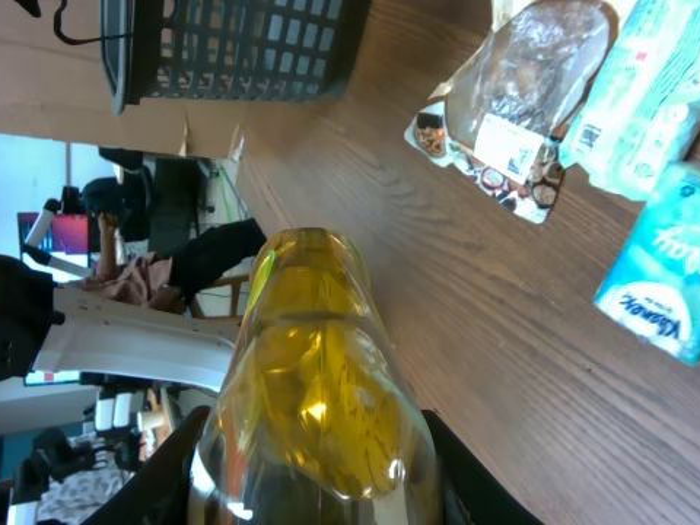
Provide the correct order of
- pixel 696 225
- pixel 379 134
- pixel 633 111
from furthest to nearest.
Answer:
pixel 379 134 → pixel 633 111 → pixel 696 225

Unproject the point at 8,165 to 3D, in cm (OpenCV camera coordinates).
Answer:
(-247.2, -70.1, 327.4)

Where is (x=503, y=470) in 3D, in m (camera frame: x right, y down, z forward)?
(0.132, 0.179, 0.413)

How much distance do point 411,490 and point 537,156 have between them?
1.096 ft

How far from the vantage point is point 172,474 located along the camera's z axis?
66mm

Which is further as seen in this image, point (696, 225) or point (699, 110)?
point (699, 110)

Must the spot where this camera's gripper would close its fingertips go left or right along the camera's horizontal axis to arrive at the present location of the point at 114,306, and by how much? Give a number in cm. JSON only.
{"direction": "left", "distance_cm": 20.9}

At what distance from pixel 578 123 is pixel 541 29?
0.075m

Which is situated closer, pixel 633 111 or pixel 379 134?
pixel 633 111

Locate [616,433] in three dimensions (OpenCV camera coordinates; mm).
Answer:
(183, 118, 333)

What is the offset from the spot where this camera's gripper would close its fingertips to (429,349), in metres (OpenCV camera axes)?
(0.086, 0.055, 0.398)

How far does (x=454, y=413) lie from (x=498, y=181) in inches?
8.87

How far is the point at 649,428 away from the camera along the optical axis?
1.032 ft

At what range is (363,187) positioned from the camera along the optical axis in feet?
1.936

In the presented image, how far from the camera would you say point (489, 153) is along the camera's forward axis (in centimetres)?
38.4

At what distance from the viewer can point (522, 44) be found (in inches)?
13.99

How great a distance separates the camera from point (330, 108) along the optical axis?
2.160 ft

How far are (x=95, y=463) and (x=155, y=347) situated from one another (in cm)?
99.3

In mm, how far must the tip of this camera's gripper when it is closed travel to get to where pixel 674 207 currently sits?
186

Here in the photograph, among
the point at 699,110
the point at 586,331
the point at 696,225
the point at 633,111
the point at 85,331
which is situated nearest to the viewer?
the point at 696,225

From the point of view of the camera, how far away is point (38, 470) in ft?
3.715

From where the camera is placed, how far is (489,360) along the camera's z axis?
0.426 meters

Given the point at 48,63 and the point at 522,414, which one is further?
the point at 48,63

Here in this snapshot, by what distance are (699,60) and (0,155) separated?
4048 millimetres

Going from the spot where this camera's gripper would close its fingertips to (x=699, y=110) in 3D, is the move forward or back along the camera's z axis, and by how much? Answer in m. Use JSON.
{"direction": "forward", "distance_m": 0.179}

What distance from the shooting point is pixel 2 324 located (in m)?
0.330

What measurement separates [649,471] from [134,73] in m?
0.540
